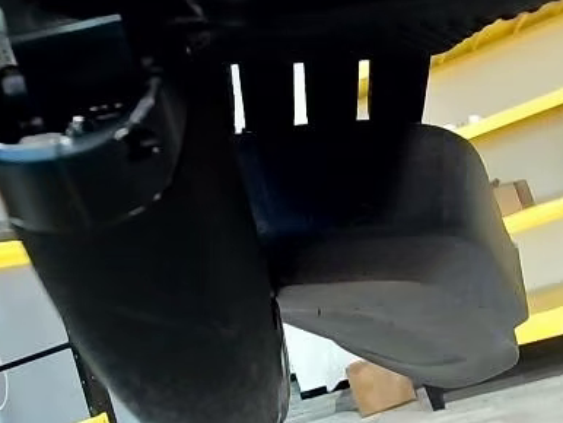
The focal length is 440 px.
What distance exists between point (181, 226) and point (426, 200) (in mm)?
59

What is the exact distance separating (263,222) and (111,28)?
5.3 cm

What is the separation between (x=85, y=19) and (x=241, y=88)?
57 mm

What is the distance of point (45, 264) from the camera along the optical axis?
7.0 cm

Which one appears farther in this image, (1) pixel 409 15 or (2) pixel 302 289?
(2) pixel 302 289

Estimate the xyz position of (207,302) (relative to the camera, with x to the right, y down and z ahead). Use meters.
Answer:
(-0.013, 0.016, 0.078)

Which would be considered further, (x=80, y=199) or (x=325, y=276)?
(x=325, y=276)

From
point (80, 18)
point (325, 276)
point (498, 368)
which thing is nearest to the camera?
point (80, 18)

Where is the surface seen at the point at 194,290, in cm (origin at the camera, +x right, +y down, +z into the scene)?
(-1.5, 1.3, 7.6)

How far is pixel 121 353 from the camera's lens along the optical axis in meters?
0.082

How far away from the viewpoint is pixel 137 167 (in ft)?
0.199

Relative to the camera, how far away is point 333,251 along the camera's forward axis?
0.092 m

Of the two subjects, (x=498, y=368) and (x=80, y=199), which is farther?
(x=498, y=368)

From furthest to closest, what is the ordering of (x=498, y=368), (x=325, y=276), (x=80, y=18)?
(x=498, y=368) → (x=325, y=276) → (x=80, y=18)

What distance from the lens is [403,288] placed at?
0.094 meters

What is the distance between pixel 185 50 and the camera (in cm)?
6.3

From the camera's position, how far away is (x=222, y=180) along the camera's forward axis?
0.239 ft

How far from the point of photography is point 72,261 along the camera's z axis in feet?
0.225

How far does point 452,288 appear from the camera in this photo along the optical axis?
97 mm

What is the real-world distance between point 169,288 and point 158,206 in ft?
0.053

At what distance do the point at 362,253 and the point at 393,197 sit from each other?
0.017 metres

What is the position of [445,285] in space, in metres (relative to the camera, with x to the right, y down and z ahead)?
(0.036, 0.016, 0.096)

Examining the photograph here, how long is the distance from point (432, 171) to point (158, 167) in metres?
0.071
